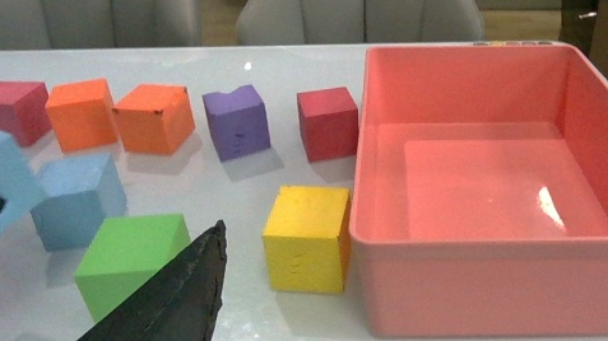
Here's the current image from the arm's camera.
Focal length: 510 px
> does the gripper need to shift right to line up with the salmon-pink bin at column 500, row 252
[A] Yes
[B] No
A
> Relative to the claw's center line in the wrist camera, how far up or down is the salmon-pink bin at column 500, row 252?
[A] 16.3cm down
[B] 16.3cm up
A
